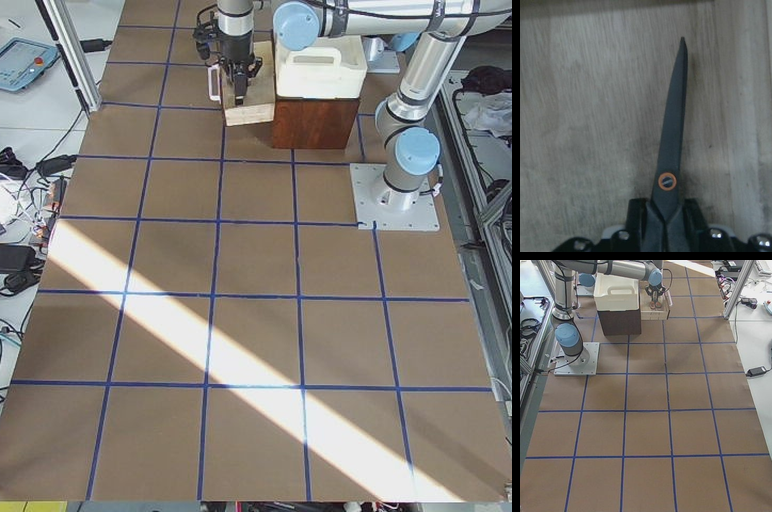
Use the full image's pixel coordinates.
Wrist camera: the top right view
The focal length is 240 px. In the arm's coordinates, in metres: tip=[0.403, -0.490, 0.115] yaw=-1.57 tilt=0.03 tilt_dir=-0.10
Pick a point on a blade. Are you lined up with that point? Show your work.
Blade: pixel (675, 115)
Going straight down, the gripper lands at: (662, 213)
Error right in the picture ≈ 0.008 m
Error up in the picture ≈ 0.065 m
Picture right, in the arm's axes = (cos(yaw), sin(yaw)) = (cos(-1.57), sin(-1.57)) = (0.001, -1.000)
Picture up, in the arm's axes = (-sin(yaw), cos(yaw)) = (1.000, 0.001)
Move = error right × picture right + error up × picture up = 0.008 × (0.001, -1.000) + 0.065 × (1.000, 0.001) = (0.065, -0.008) m
Target = tip + move = (0.403, -0.490) + (0.065, -0.008) = (0.468, -0.498) m
Length of the move = √(0.065² + (-0.008)²) = 0.065 m
Lined up (within 0.02 m)? 0.065 ≥ 0.02, so no
